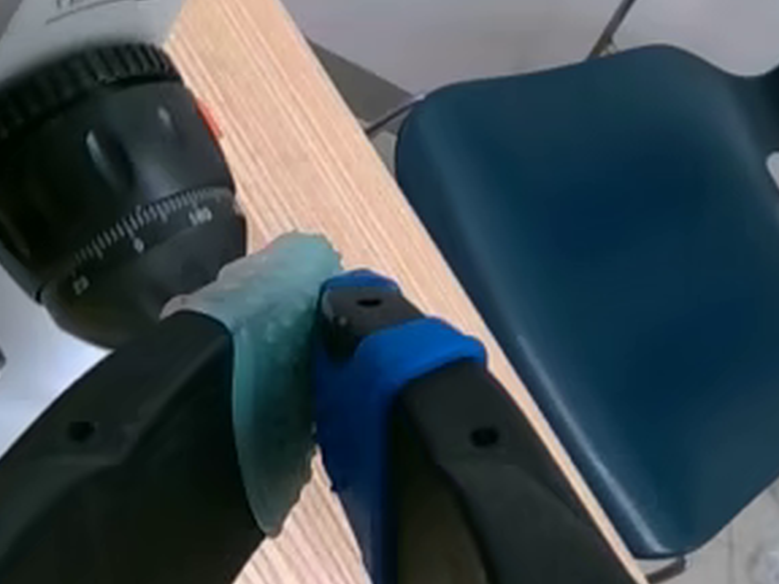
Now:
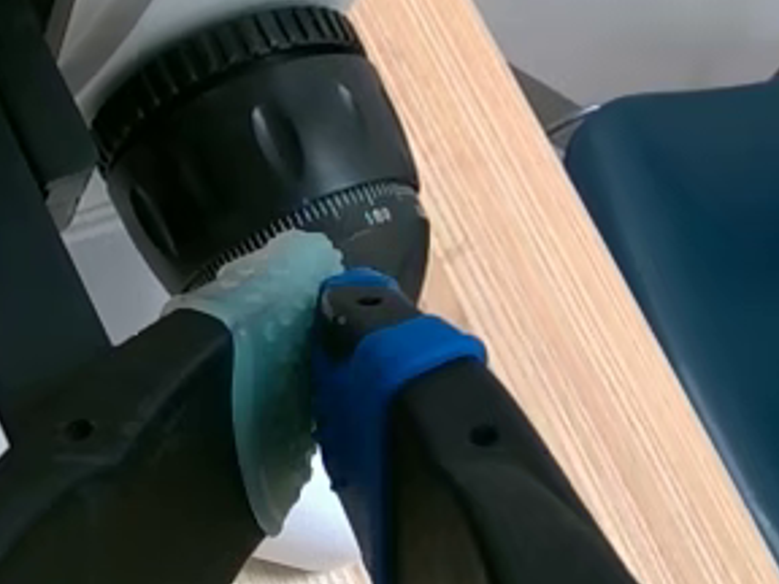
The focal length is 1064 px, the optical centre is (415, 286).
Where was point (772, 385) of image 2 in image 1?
[601, 344]
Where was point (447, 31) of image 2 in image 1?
[265, 40]
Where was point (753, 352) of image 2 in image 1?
[582, 315]
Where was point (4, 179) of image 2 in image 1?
out of view
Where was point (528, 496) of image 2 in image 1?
on the gripper
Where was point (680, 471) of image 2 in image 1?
hidden
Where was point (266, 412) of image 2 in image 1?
on the gripper
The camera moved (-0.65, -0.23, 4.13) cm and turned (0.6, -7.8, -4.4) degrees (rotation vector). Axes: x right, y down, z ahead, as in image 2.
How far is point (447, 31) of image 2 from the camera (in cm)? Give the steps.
In image 1: (265, 40)
Lens distortion: small
With the camera's turn undone = (265, 40) rotated by (-0.6, 7.8, 4.4) degrees = (429, 49)
Shift in x = 429 − 447 = -18 px
Pixels from centre = 429 − 415 = 14 px
Depth = (focal length × move right − pixels from centre × move ahead) ÷ shift = (1064 × (-0.65) − 14 × 4.13) ÷ (-18) = (-691.6 − 57.82) ÷ (-18) = -749.42 ÷ (-18) = 41.6 cm
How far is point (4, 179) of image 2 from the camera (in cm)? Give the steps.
In image 1: out of view, so can't triangulate
Depth ≈ 12.1 cm
